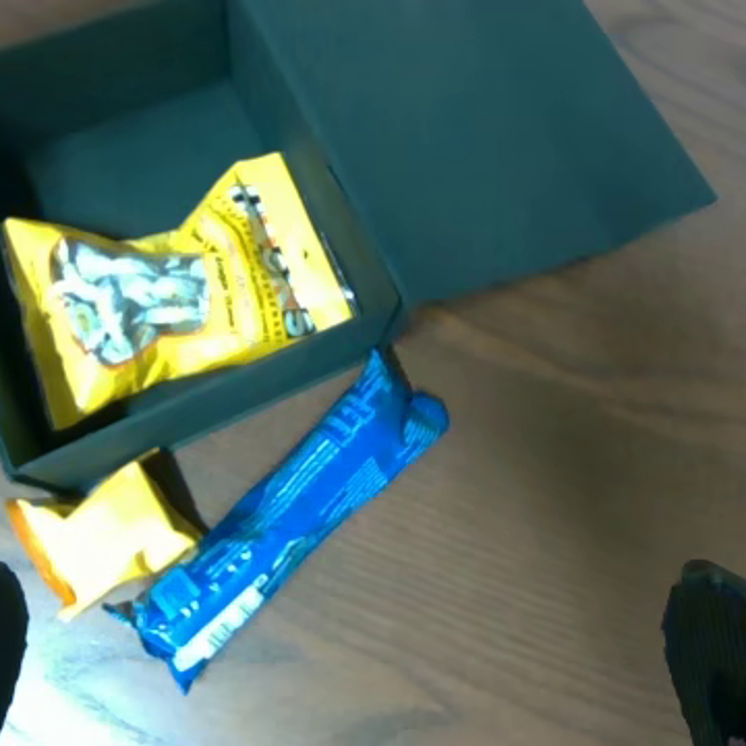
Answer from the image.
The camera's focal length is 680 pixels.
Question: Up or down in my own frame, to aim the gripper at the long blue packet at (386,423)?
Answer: Down

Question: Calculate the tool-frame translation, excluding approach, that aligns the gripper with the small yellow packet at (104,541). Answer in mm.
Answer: Left: 106 mm / down: 126 mm

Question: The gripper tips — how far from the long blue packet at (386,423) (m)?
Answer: 0.225 m

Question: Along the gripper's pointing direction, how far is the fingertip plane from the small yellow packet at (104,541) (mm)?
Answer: 172 mm

